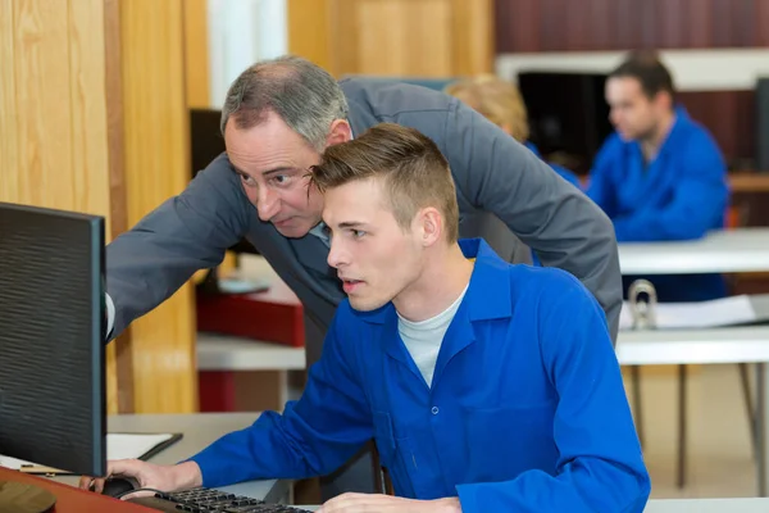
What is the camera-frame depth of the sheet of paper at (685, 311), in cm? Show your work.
Edge pixels: (619, 317), (768, 309)
Real size across the line of sight: about 40.1 cm
Size in the image = sqrt((768 - 619)^2 + (317 - 309)^2) = 149 px
Focal length: about 1910 px
Distance from the camera = focal length * real size / size in the image = 1910 * 40.1 / 149 = 514.0 cm
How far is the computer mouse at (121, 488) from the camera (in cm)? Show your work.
Edge pixels: (103, 487), (140, 487)
Real size across the line of sight: about 5.4 cm
Size in the image = 140 - 103 = 37 px
Distance from the camera = focal length * real size / size in the image = 1910 * 5.4 / 37 = 278.8 cm
